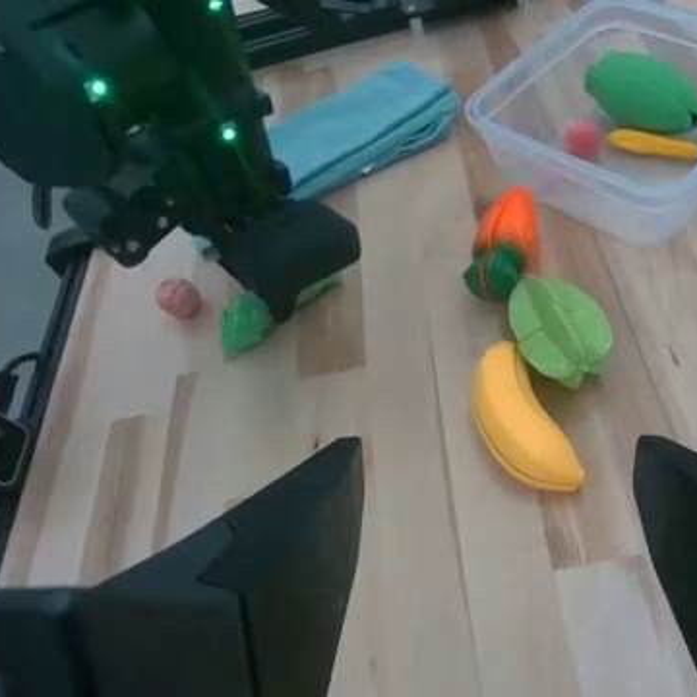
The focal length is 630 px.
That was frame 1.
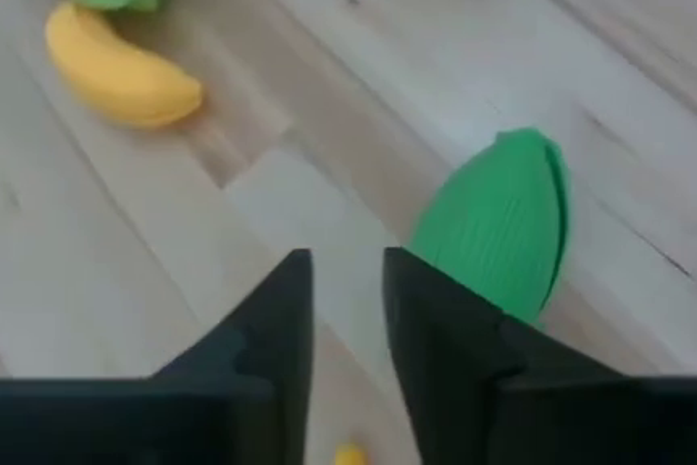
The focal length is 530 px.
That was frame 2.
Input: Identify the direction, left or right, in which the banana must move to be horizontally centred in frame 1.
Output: left
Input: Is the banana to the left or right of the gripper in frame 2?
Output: left
